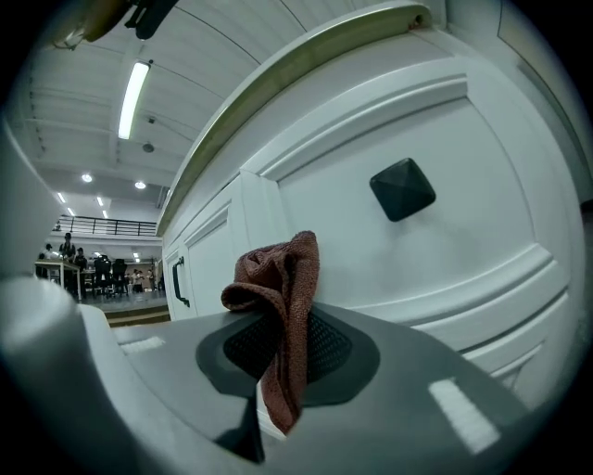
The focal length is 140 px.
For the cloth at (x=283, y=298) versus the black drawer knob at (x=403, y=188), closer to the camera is the black drawer knob.
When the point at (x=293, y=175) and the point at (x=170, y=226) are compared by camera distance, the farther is the point at (x=170, y=226).
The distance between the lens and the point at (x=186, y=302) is 27.3 centimetres.
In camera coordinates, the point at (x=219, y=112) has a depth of 17.2 centimetres.
